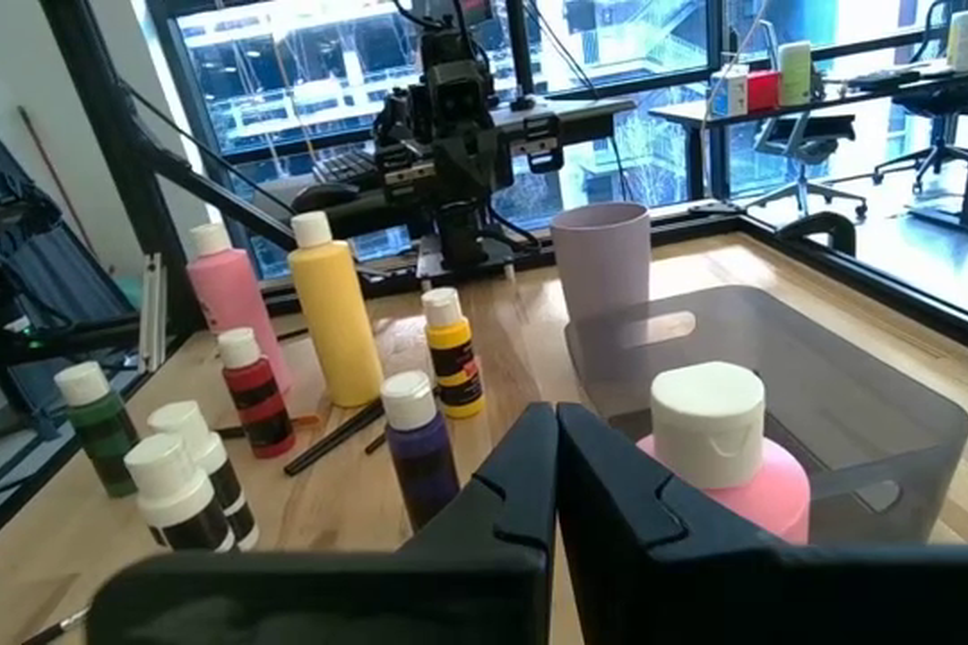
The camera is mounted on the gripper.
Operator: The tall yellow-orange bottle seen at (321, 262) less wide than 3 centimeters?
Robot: No.
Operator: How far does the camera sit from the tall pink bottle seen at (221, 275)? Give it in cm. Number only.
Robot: 48.0
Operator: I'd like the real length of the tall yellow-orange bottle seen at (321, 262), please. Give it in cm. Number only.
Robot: 16.6
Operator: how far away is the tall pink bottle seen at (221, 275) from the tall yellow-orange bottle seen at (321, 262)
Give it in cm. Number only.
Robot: 9.8
